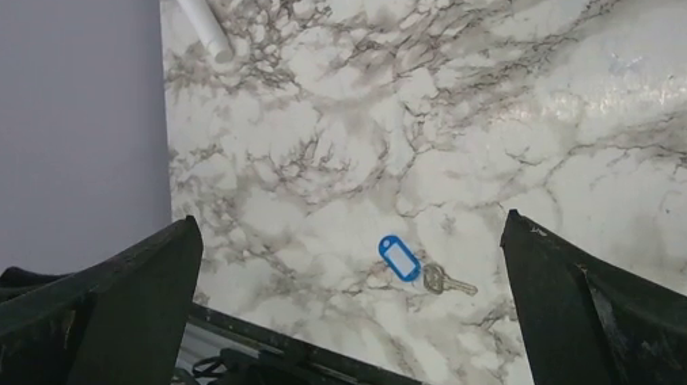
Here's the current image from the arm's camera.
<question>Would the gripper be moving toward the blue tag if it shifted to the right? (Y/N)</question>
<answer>Y</answer>
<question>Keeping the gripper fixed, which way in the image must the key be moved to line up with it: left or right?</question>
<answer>left</answer>
